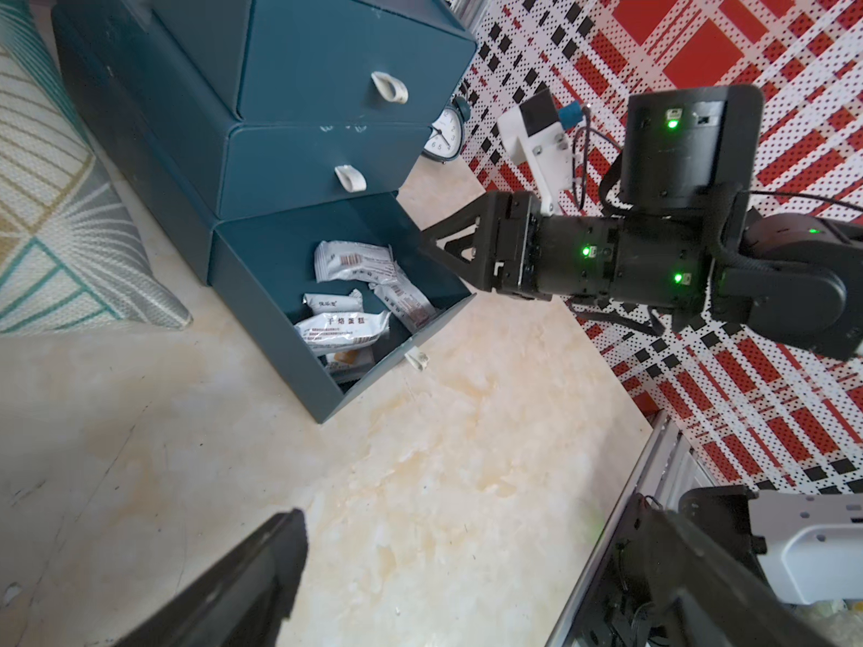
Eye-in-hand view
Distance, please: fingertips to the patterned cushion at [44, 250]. approximately 21.7cm
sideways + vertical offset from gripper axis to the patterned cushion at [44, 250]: left 19.0cm and up 4.1cm
